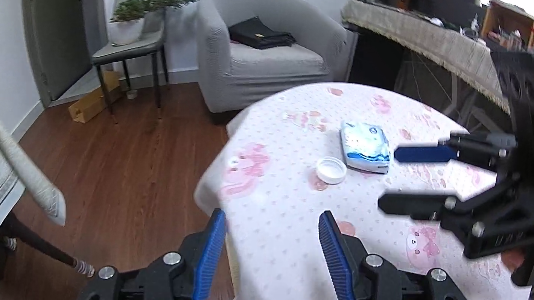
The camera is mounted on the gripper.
If depth is the z coordinate along the optical axis, pointing away from the lens, is the depth of the grey armchair near [262, 54] lower than that of the white round lid near [330, 169]? no
Assuming x increases rightward, does the blue tissue pack near [364, 146] have a smaller x-coordinate than the image's centre pixel? no
Seen from behind a backlit sign showing this photo, does the plant near [134, 31] appear to the right or left of the white round lid near [330, 169]? right
Suppose the image is mirrored across its vertical midline. Is the plant near [134, 31] then right or left of centre? right
If a crop box centered on the blue tissue pack near [364, 146] were slid until it was centered on the grey armchair near [262, 54], would it slide right or left? left
